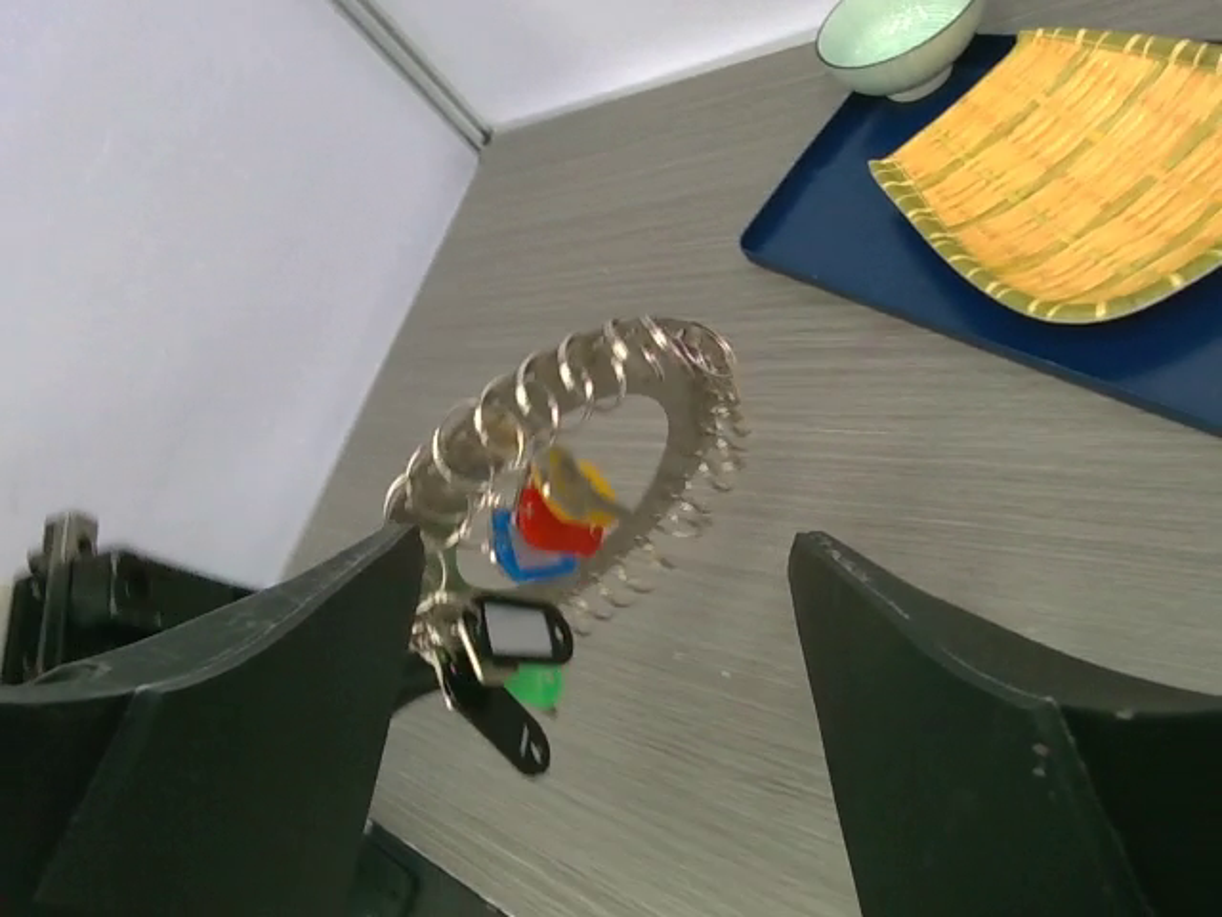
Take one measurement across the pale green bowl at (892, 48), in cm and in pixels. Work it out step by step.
Actual size ≈ 9.7 cm
Edges: (818, 50), (963, 50)
Apparent size = 963 − 818 = 145 px
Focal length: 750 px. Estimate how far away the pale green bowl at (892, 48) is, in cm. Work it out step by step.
Distance from the camera = focal length × actual size / apparent size = 750 × 9.7 / 145 = 50.2 cm
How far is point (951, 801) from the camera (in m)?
0.08
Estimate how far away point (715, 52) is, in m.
0.71
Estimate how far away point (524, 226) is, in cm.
76.7
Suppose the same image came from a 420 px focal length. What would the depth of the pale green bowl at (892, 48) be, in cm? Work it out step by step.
Distance from the camera = focal length × actual size / apparent size = 420 × 9.7 / 145 = 28.1 cm
